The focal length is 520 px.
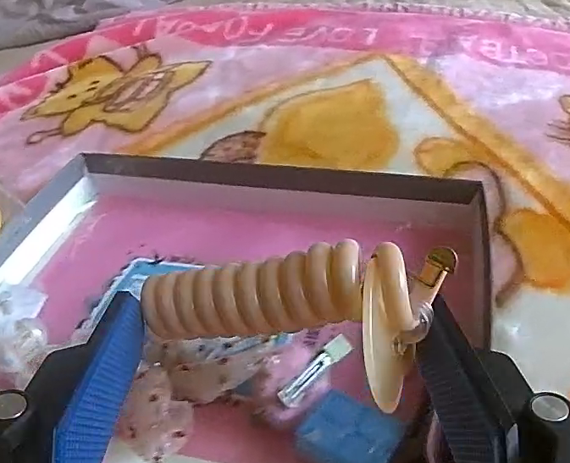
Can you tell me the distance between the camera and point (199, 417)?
0.809 ft

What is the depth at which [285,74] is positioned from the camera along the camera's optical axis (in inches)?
21.00

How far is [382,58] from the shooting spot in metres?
0.543

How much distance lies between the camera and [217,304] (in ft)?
0.370

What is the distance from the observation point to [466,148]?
39.8 cm

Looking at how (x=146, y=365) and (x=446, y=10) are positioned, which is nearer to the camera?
(x=146, y=365)

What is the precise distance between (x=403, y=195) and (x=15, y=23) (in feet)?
2.977

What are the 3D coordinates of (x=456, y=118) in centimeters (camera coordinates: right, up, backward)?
(15.2, 9.7, -43.5)

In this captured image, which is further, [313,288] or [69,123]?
[69,123]

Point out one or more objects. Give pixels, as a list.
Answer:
- peach coiled hair tie [257,289]

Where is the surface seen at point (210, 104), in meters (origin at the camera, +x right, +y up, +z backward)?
(-0.073, 0.124, -0.496)

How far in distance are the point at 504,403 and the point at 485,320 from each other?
168 millimetres

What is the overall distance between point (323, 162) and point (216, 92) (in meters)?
0.176

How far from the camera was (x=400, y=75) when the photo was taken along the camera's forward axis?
0.508 m

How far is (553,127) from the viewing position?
0.406 meters

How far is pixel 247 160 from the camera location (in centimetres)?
42.2

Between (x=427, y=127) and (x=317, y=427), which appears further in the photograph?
(x=427, y=127)

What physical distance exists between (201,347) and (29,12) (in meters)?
0.956
